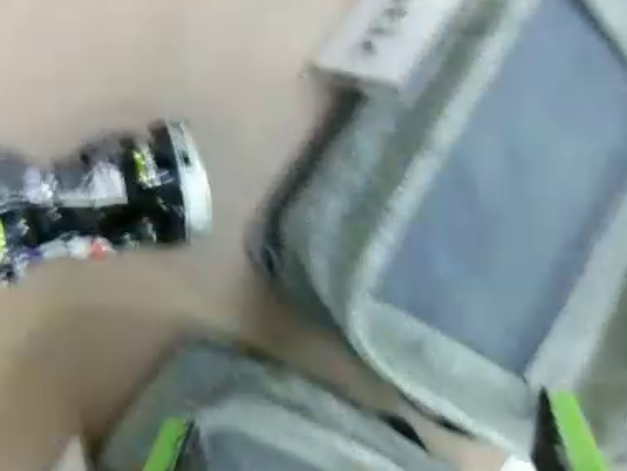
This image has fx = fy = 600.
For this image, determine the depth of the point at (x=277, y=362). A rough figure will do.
Roughly 0.33 m.
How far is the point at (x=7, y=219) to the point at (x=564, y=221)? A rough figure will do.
Roughly 0.32 m.
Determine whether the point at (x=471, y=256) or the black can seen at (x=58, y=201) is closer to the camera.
The black can seen at (x=58, y=201).
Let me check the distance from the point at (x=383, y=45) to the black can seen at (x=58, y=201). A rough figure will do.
Roughly 0.16 m.
